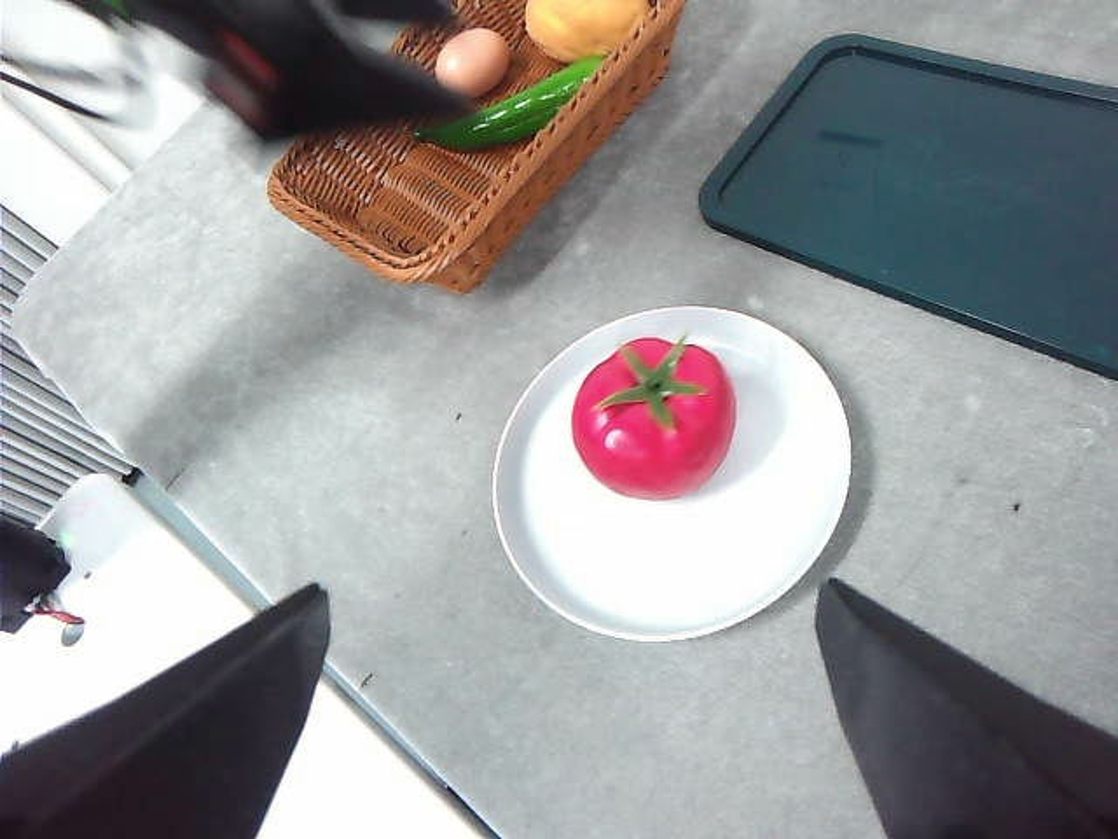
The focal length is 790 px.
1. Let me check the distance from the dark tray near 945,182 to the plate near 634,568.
27cm
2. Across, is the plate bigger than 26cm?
Nope
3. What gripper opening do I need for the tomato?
8cm
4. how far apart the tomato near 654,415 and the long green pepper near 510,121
28cm
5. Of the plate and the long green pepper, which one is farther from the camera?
The long green pepper
